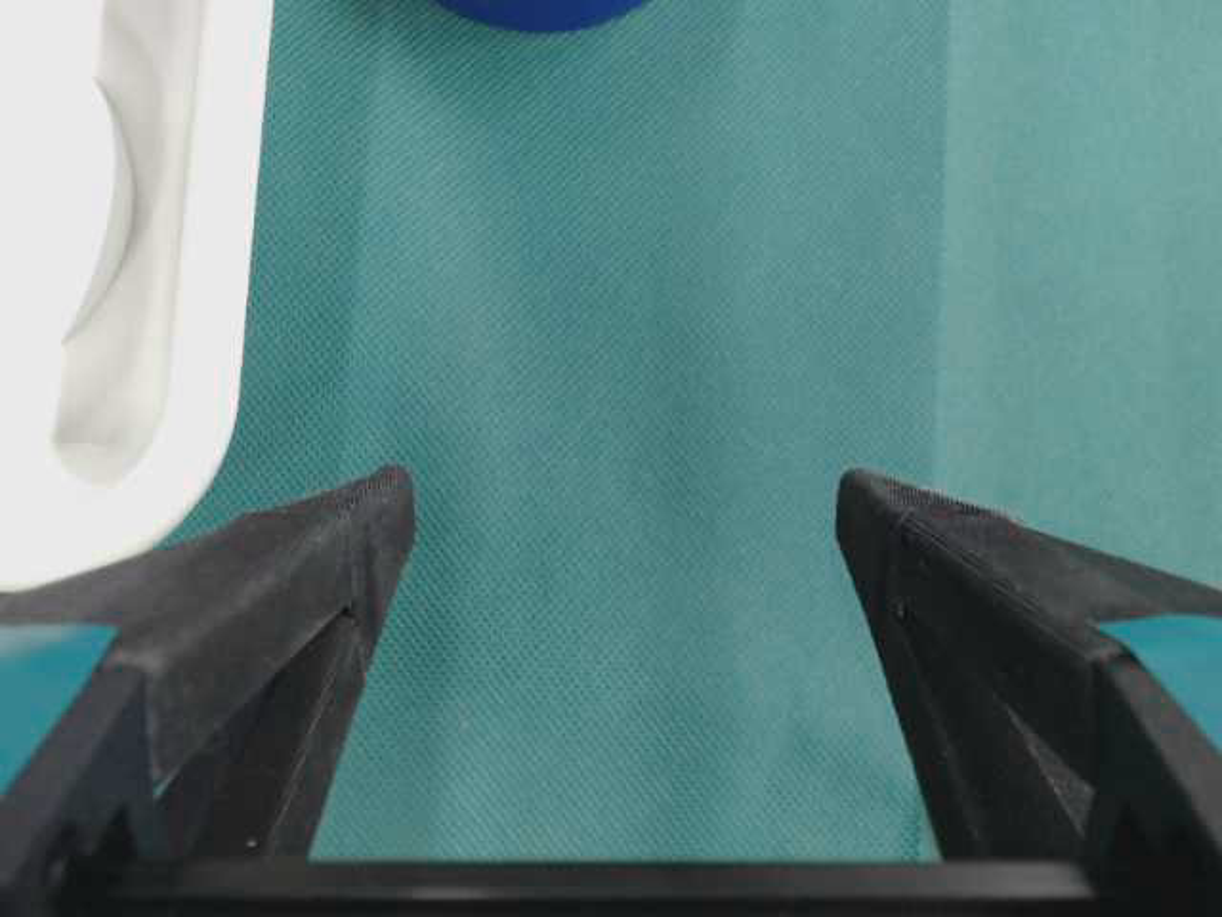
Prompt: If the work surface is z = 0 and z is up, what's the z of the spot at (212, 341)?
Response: approximately 41 millimeters

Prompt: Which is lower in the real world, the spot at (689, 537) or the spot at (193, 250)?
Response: the spot at (689, 537)

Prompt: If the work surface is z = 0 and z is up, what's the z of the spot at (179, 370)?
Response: approximately 41 millimeters

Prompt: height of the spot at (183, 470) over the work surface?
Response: approximately 39 millimeters

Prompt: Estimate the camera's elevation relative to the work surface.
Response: approximately 227 millimeters

